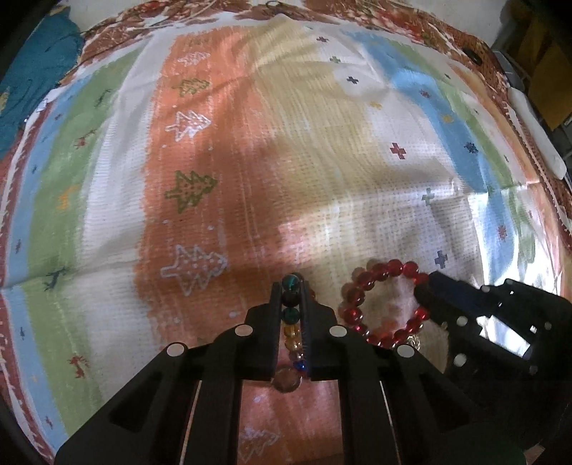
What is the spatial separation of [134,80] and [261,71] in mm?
173

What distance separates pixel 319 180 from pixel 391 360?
12.7 cm

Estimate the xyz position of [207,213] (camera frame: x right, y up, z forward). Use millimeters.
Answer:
(-58, 16, 146)

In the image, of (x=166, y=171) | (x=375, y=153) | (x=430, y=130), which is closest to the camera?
(x=166, y=171)

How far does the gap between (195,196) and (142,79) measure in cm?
21.1

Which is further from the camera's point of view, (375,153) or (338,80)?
(338,80)

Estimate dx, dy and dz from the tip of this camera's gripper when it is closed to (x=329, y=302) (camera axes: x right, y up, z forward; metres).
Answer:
(0.027, -0.010, 0.011)

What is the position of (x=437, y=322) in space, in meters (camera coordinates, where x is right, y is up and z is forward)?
(0.096, -0.056, 0.112)

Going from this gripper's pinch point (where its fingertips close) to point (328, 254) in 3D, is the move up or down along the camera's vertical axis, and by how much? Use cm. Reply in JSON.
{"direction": "up", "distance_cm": 2.2}

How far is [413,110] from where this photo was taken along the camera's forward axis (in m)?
0.209

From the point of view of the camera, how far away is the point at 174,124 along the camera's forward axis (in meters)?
0.164

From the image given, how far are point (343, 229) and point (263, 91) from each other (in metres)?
0.161

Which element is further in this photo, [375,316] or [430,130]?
[430,130]

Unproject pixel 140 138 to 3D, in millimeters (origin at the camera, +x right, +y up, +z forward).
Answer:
(-140, 91, 156)

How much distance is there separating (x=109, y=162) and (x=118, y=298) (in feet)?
0.415

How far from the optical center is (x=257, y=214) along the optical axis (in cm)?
14.6

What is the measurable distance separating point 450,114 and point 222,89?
1.042 ft

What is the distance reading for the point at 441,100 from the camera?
23.9 centimetres

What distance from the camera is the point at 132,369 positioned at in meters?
0.101

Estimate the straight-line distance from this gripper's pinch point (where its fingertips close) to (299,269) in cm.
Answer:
1.9

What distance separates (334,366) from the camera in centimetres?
6.4

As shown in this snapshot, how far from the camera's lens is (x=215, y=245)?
13.4 centimetres

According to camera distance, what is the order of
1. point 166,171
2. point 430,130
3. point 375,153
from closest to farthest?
point 166,171, point 375,153, point 430,130

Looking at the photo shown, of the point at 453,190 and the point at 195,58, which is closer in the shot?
the point at 453,190

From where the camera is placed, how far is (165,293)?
0.399 ft

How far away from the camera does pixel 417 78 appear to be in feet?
0.813

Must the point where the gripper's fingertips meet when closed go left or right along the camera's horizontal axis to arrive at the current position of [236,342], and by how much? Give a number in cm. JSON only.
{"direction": "left", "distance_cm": 1.9}
